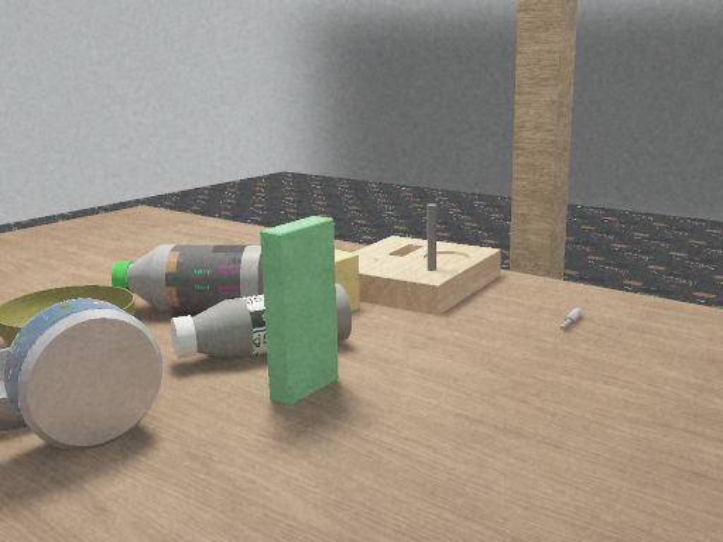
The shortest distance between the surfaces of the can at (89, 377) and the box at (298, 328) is 0.068 meters.
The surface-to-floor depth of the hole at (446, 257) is 0.003 meters.
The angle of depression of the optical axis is 16 degrees.
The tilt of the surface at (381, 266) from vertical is 90 degrees.
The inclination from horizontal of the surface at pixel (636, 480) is 0 degrees.
